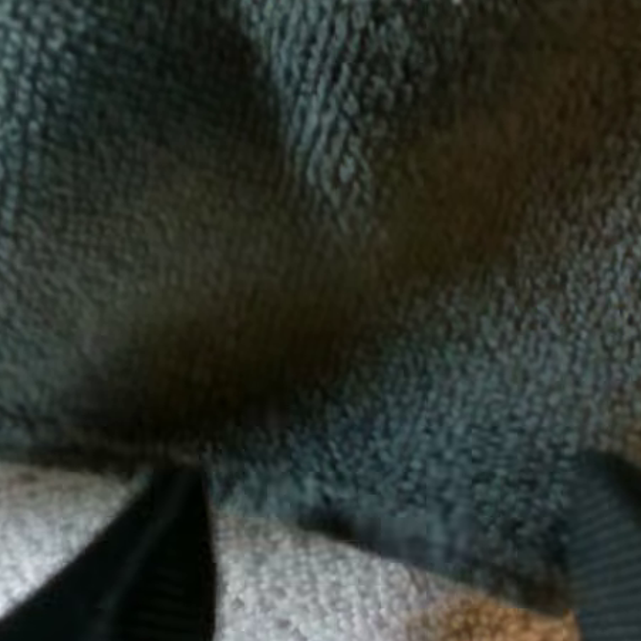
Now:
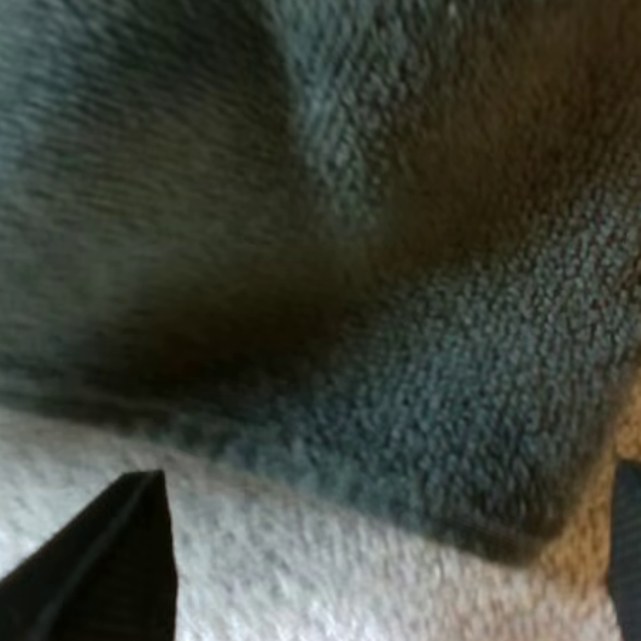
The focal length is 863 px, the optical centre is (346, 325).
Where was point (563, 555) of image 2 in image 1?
hidden
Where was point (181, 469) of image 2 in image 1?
hidden
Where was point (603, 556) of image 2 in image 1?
out of view
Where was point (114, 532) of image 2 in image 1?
on the gripper
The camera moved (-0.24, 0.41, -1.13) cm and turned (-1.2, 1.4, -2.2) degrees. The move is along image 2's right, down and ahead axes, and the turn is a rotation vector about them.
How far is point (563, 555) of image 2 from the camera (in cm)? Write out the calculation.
In image 1: hidden, so can't triangulate
Depth by eye ≈ 15.2 cm
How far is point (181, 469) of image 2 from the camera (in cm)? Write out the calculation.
In image 1: hidden, so can't triangulate
Depth by eye ≈ 15.8 cm
